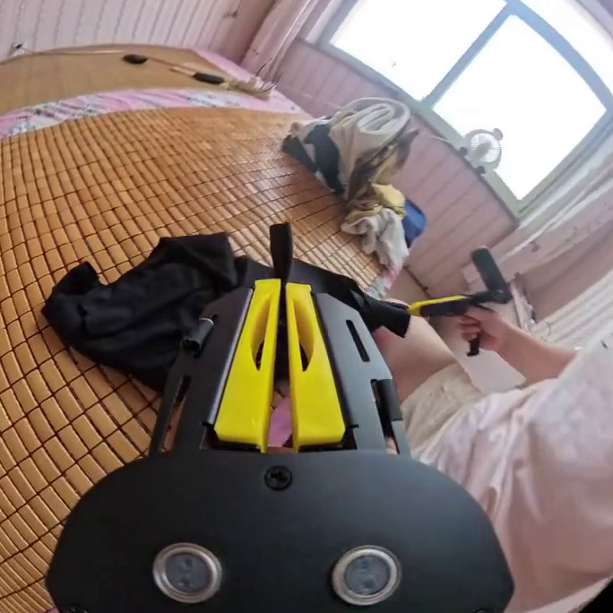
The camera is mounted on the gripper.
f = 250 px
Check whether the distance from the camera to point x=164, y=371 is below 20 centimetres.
Nope.
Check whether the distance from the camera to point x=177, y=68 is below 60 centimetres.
Nope.
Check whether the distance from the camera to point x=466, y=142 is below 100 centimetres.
Nope.
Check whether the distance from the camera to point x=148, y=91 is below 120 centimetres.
Yep.
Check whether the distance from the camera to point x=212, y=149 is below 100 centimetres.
Yep.
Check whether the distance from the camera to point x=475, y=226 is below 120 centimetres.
Nope.
